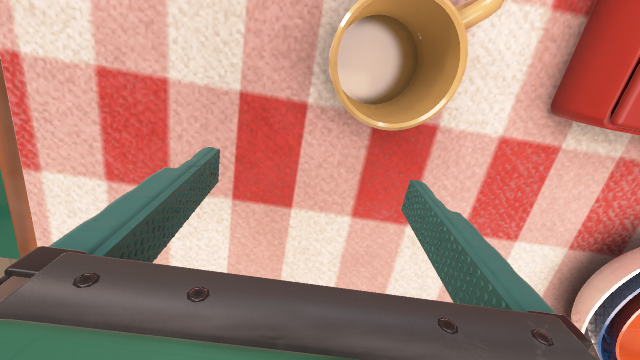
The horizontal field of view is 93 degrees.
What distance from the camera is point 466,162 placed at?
270 millimetres

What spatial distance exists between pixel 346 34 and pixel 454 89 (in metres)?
0.096

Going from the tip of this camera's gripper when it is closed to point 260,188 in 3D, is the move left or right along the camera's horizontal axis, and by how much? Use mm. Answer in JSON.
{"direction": "left", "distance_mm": 50}

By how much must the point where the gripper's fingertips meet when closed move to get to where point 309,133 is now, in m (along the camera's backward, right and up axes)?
(-0.050, -0.005, 0.040)

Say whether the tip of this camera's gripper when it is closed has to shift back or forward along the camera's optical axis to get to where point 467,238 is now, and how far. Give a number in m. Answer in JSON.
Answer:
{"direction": "back", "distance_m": 0.069}

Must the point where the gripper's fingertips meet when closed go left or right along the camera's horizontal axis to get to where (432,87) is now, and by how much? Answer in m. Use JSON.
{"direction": "right", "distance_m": 0.077}

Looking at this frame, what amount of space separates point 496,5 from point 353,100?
10.2cm

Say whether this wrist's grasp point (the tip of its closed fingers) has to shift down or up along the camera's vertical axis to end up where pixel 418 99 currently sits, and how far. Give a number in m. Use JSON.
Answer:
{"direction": "up", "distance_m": 0.055}

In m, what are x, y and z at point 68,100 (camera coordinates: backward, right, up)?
(-0.246, -0.204, 0.064)

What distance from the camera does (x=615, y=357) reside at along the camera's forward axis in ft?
1.037

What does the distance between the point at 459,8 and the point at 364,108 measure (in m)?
0.089

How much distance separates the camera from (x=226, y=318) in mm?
63

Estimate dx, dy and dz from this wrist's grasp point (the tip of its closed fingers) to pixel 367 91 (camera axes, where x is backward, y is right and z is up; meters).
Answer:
(-0.032, 0.041, 0.071)

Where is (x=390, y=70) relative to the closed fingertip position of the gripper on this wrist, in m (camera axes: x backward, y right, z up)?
(-0.026, 0.058, 0.085)

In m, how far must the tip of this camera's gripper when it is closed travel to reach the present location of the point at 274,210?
0.090

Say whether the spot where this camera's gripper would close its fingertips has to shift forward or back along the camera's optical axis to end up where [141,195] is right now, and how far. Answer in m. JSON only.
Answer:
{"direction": "back", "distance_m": 0.084}

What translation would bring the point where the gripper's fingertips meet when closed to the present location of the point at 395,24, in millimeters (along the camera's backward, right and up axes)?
(-15, 59, 115)

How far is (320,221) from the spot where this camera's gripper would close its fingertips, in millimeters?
90

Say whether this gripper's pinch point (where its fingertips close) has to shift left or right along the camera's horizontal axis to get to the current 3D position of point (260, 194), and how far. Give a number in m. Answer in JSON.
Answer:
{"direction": "left", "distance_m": 0.051}

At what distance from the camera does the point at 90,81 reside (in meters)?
0.241
